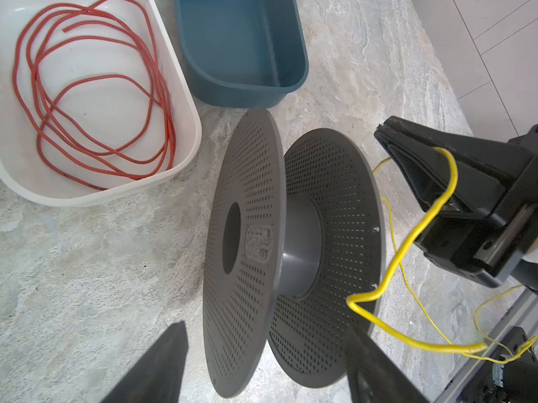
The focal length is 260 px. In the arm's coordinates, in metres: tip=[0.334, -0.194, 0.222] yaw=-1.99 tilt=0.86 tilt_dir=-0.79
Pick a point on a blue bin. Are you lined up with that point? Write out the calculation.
Blue bin: pixel (240, 34)
Going straight down, the gripper lands at: (187, 298)
Error right in the image: about 0.045 m
Error up in the image: about 0.346 m
Image right, in the arm's axes = (cos(yaw), sin(yaw)) = (cos(-1.99), sin(-1.99)) = (-0.407, -0.913)
Image up, in the arm's axes = (-sin(yaw), cos(yaw)) = (0.913, -0.407)
Move = error right * image right + error up * image up = 0.045 * (-0.407, -0.913) + 0.346 * (0.913, -0.407) = (0.298, -0.182) m
Goal = tip + move = (0.334, -0.194) + (0.298, -0.182) = (0.632, -0.376) m
Distance to move = sqrt(0.298^2 + (-0.182)^2) = 0.349 m
Lined up (within 0.02 m)? 0.349 >= 0.02, so no
